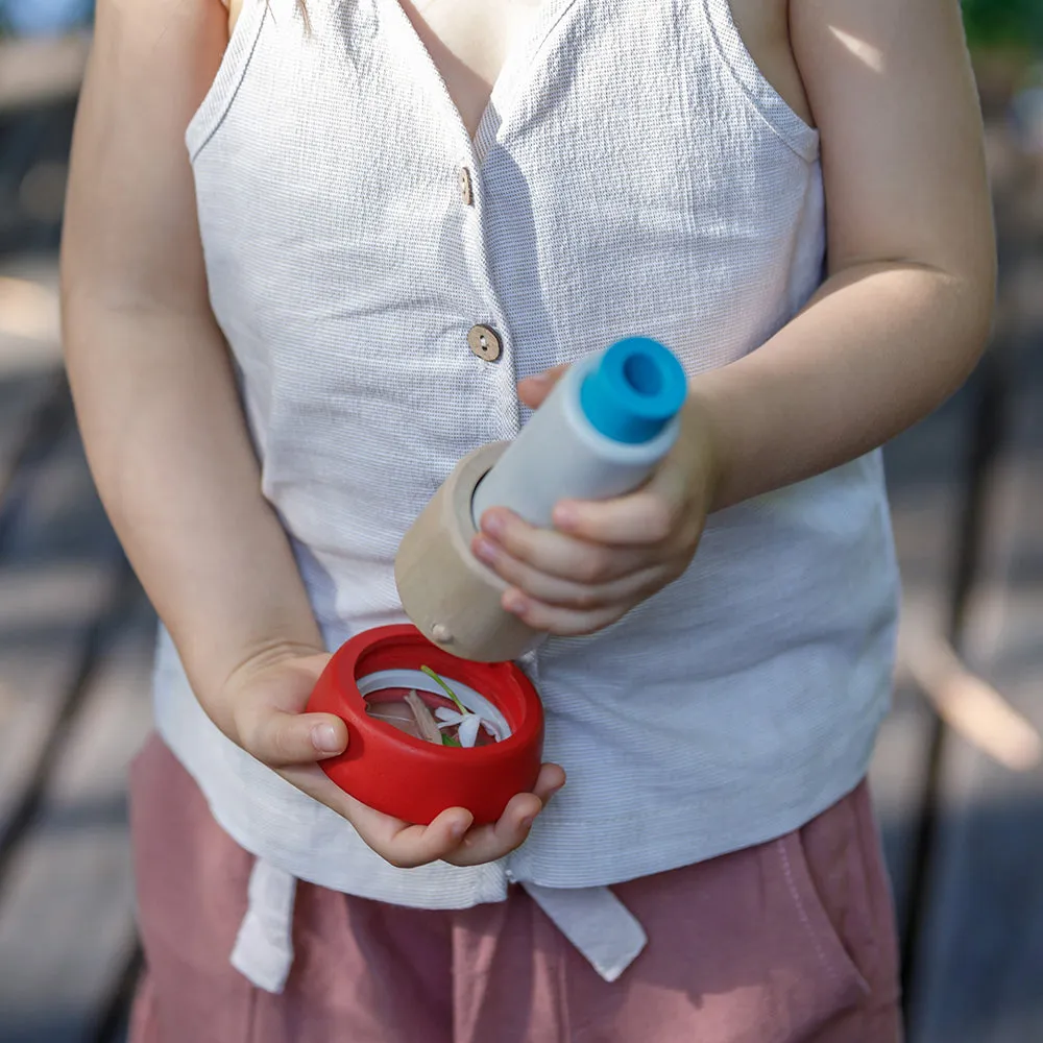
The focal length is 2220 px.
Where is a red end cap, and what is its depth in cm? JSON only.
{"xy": [416, 759], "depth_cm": 58.1}
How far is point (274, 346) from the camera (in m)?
0.64
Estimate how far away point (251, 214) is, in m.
0.63
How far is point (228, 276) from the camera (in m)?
0.65
